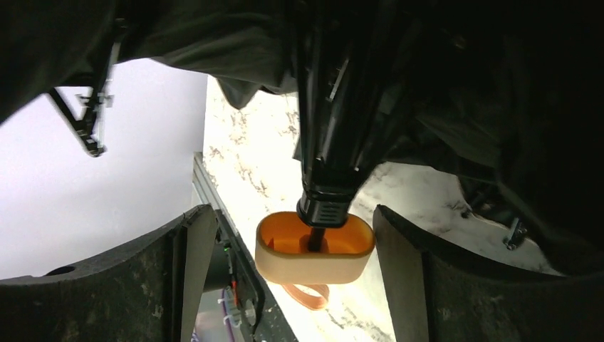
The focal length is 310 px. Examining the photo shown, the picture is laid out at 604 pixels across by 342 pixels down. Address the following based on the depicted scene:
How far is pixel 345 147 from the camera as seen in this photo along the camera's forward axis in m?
0.100

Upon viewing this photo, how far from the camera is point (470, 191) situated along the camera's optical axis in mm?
138

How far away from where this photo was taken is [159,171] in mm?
626

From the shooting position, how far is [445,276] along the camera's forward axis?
2.85 inches

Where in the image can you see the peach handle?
(320, 300)

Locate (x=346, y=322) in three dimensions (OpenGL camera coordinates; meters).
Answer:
(0.031, -0.109, -0.224)

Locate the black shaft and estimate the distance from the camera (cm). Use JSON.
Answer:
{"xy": [324, 142], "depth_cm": 9.9}

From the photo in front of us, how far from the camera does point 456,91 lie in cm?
10.8

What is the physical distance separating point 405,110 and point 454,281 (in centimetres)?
5.7

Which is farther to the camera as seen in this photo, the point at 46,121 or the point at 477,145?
the point at 46,121

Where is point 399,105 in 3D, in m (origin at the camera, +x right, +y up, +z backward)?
(0.031, 0.022, -0.102)

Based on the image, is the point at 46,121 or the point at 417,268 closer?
the point at 417,268

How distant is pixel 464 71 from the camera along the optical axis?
10.5 centimetres

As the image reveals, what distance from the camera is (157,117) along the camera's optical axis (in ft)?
1.899

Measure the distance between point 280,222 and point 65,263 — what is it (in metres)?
0.697

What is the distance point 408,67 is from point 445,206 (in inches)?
3.21

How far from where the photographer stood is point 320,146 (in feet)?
0.327

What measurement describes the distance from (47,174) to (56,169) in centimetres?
1.6

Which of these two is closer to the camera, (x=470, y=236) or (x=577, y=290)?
(x=577, y=290)
